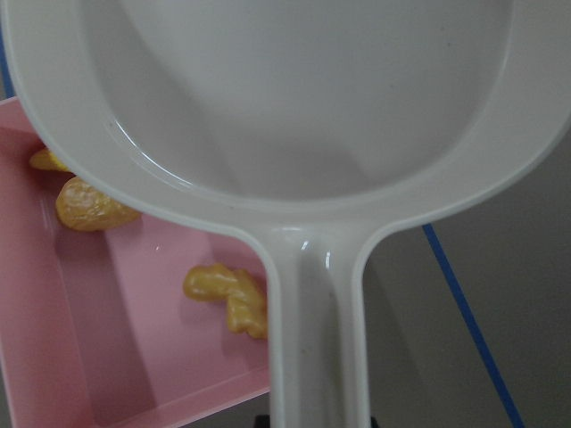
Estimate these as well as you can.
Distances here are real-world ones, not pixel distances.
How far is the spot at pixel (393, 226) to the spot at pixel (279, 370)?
Approximately 0.056 m.
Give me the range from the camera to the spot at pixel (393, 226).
Approximately 0.132 m.
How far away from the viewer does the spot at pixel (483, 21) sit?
Approximately 0.186 m.
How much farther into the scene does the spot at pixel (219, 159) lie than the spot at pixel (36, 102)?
Approximately 0.037 m.
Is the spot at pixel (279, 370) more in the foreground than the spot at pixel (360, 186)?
Yes.
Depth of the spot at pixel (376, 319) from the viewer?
Approximately 0.425 m.
